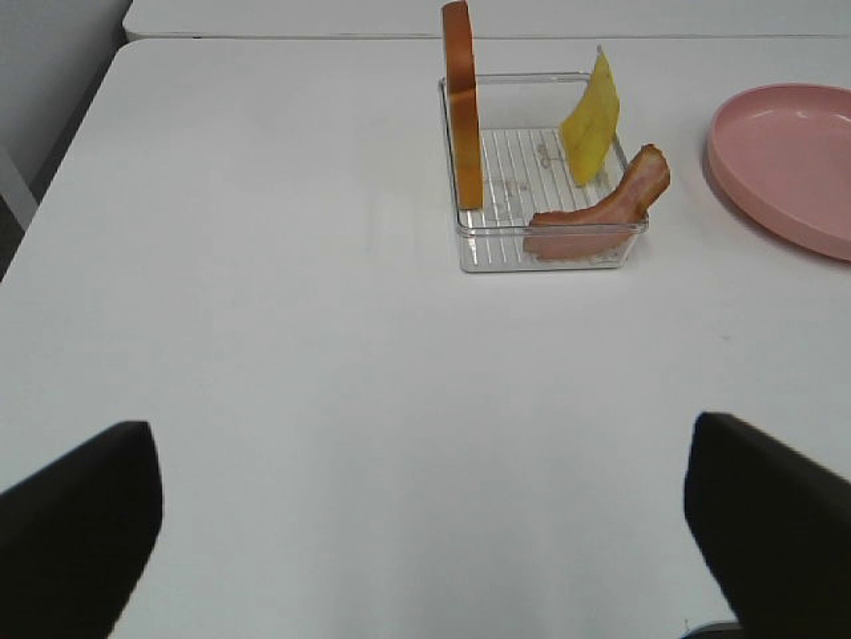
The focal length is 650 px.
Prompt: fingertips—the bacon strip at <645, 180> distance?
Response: 379 mm

